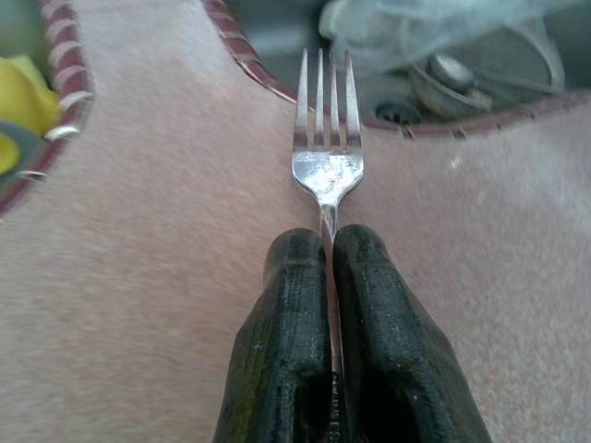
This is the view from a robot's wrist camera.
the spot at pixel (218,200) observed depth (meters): 0.128
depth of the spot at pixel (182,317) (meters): 0.106
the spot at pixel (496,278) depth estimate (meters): 0.117
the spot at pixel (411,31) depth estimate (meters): 0.353
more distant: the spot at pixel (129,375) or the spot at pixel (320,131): spot at pixel (320,131)
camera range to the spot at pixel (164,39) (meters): 0.177
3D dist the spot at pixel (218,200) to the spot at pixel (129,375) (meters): 0.059
